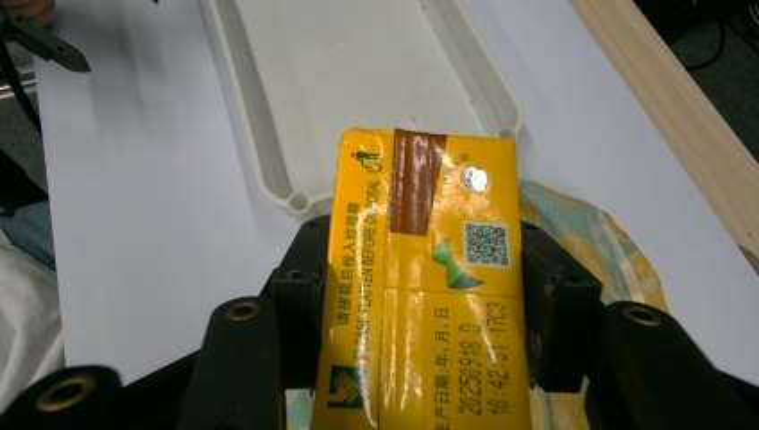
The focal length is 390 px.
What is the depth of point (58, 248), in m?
0.293
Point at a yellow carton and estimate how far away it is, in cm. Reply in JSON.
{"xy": [423, 364], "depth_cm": 6.8}
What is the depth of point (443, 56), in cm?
36.2
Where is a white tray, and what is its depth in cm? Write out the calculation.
Pixel: (335, 65)
Opposite edges: (231, 114), (486, 49)
Size in the image = sqrt((486 - 231)^2 + (114 - 49)^2) = 263 px
Physical size ≈ 22.4 cm
Depth = focal length * physical size / size in the image = 390 * 22.4 / 263 = 33.2 cm
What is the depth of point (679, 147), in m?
0.361
